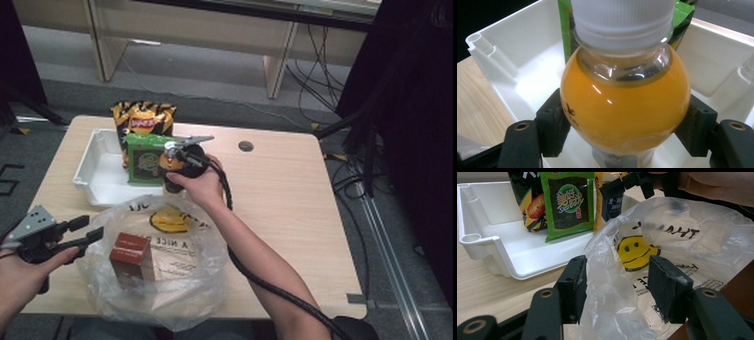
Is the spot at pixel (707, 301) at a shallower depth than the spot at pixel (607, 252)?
Yes.

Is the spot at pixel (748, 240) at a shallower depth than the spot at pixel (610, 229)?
No.

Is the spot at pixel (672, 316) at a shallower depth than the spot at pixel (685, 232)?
Yes.

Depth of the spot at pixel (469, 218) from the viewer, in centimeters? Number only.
22

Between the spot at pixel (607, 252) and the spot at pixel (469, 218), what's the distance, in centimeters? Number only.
23

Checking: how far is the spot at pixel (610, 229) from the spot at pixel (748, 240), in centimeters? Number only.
23

